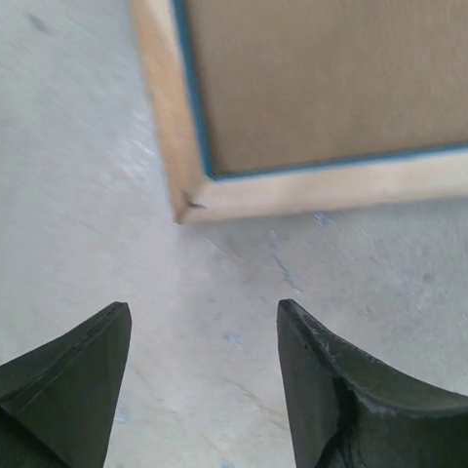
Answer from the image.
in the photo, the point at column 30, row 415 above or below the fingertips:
Below
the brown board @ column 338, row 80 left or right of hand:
Right
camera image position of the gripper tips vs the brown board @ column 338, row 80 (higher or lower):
Lower
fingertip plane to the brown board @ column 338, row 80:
5.0 centimeters
